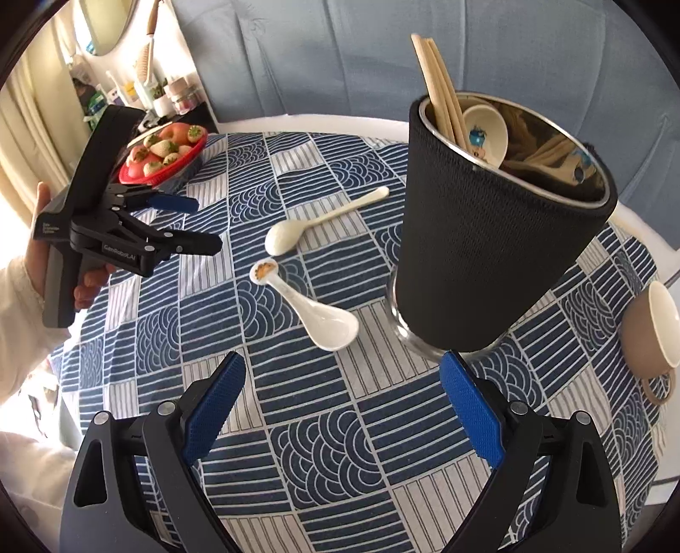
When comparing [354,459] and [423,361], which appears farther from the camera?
[423,361]

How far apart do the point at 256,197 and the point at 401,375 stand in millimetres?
274

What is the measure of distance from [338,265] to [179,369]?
188 mm

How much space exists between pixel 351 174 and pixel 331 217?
0.088m

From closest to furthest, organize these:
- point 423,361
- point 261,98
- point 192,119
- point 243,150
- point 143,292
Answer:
point 423,361, point 143,292, point 243,150, point 261,98, point 192,119

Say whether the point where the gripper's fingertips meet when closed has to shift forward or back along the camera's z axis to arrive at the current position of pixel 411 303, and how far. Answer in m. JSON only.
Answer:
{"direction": "forward", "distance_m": 0.046}

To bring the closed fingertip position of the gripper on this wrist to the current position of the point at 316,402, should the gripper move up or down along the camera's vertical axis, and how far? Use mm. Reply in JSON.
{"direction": "down", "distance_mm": 56}

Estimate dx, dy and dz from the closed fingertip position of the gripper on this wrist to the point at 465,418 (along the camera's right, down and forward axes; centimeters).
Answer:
(4.8, 1.6, -4.6)

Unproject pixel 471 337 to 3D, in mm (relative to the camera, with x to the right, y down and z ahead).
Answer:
(91, 38, 160)

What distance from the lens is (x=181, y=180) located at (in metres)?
0.360

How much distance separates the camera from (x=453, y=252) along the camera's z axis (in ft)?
0.345

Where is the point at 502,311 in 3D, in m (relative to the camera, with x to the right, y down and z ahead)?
(0.089, 0.016, 0.122)

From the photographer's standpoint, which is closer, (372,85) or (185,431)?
(185,431)

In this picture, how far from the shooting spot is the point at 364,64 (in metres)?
0.314

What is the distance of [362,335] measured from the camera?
21.1 centimetres

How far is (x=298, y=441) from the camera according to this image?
0.171 m

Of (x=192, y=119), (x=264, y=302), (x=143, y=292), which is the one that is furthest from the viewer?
(x=192, y=119)

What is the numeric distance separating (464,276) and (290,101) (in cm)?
50.8

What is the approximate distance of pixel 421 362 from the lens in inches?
7.59

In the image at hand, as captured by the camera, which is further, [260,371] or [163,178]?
[163,178]

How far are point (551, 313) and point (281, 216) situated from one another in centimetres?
31.4

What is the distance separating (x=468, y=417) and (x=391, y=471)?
111mm

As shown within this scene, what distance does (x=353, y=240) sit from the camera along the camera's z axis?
0.263m

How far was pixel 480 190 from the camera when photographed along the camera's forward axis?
73 millimetres

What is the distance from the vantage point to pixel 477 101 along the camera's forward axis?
11.0 centimetres

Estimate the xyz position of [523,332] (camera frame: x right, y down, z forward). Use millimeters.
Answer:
(166, 44, 189)

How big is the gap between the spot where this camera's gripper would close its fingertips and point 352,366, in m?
0.076
